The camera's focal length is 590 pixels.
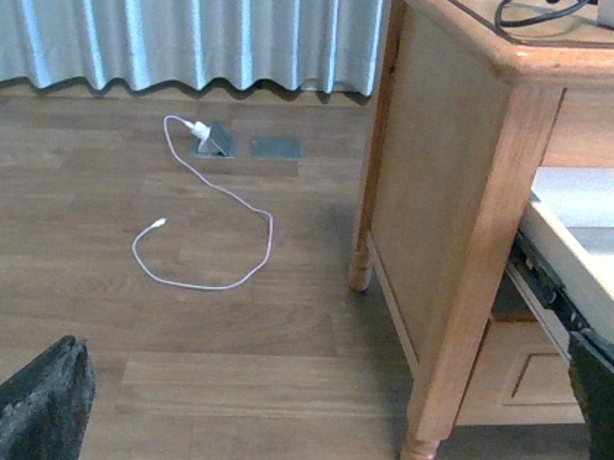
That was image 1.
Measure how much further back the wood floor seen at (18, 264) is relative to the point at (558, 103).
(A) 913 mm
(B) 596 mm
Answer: B
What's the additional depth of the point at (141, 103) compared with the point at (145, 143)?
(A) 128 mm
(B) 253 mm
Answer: B
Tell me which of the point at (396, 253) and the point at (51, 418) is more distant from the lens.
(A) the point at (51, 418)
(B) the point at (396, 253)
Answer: B
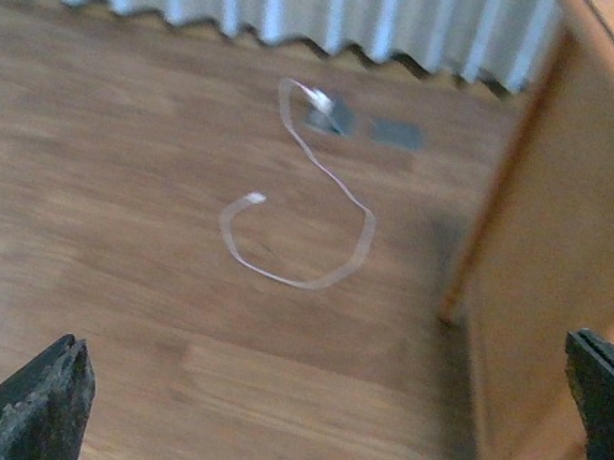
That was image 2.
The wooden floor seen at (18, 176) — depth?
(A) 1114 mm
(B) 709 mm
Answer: A
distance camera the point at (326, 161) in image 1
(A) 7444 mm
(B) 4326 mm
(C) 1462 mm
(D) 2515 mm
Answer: C
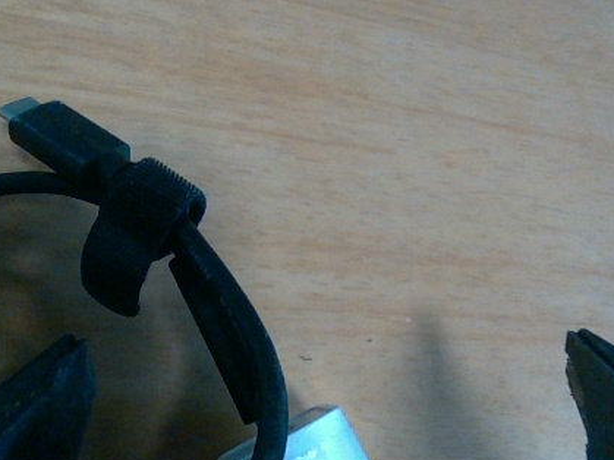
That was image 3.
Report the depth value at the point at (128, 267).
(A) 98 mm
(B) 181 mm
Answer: A
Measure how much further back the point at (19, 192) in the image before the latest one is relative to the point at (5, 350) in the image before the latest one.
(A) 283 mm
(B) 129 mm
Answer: A
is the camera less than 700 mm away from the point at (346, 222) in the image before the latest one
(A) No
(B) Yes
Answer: A
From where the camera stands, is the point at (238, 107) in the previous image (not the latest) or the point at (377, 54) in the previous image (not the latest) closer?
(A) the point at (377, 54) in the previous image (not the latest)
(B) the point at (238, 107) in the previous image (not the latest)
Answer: B
